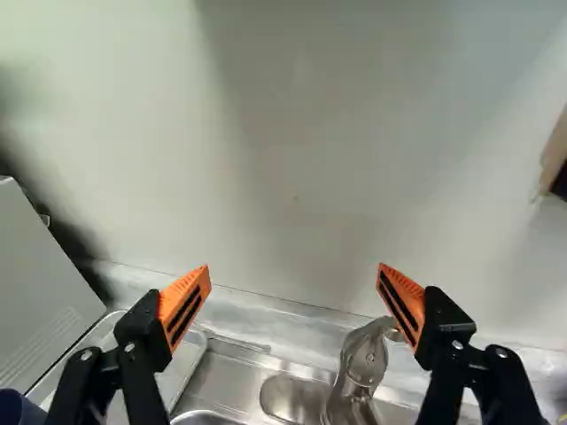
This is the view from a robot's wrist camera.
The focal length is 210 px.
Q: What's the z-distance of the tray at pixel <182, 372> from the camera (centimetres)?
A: 35.6cm
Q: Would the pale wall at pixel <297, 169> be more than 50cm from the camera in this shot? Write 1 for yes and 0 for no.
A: 0
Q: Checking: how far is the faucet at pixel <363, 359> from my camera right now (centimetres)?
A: 21.1cm
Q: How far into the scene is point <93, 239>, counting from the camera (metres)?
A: 0.426m
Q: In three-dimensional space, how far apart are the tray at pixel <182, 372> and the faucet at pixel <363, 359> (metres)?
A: 0.318m
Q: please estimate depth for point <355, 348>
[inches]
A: 8.6in
